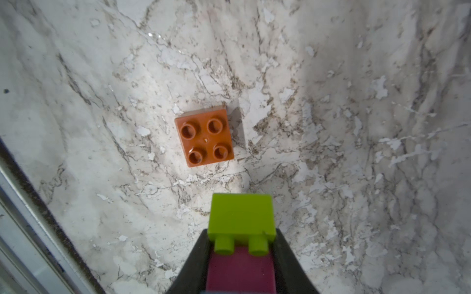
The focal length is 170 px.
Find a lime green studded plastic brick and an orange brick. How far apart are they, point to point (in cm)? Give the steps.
Lime green studded plastic brick: pixel (242, 215), depth: about 8.1 cm
Orange brick: pixel (202, 126), depth: about 10.0 cm
Offset across the image: about 4.9 cm
Depth offset = 10.0 - 8.1 = 1.9 cm
Distance = sqrt(offset across the image^2 + depth offset^2) = sqrt(4.9^2 + 1.9^2) = 5.3 cm
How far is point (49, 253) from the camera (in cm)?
15.2
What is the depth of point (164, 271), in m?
0.169
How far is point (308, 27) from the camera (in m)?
0.104
